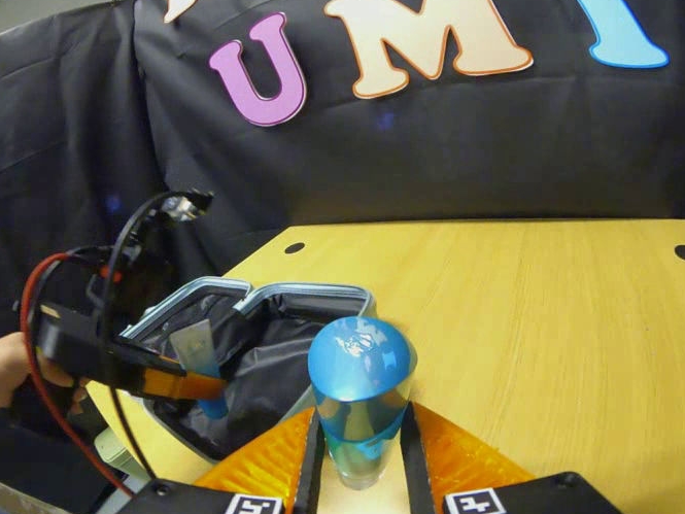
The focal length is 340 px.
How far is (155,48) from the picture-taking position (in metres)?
0.76

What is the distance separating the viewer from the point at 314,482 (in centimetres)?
8.7

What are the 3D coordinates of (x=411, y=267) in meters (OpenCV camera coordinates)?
(0.136, 0.023, 0.639)

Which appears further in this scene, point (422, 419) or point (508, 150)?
point (508, 150)

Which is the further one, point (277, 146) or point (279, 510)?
point (277, 146)

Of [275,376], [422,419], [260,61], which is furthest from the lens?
[260,61]

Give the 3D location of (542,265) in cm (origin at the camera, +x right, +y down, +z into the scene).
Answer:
(35.6, 1.5, 51.3)

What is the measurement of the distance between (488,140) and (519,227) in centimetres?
22.4

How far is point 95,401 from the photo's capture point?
18.53 inches

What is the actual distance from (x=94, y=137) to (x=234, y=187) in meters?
0.55

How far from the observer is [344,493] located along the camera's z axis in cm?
26.8

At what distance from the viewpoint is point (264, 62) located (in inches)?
26.93

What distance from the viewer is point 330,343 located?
100 millimetres

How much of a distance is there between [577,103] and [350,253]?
632 mm

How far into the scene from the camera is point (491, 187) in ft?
2.18

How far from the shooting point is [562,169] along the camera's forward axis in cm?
56.2

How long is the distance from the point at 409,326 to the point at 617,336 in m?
0.32

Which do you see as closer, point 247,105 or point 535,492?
point 535,492

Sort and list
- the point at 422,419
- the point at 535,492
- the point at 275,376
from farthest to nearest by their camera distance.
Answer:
the point at 275,376
the point at 422,419
the point at 535,492

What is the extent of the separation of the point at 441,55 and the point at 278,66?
1.271ft

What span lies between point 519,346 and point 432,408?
0.498 ft

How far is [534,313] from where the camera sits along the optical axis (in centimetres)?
42.2

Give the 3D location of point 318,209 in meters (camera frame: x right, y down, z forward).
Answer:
(-0.065, -0.148, 0.896)
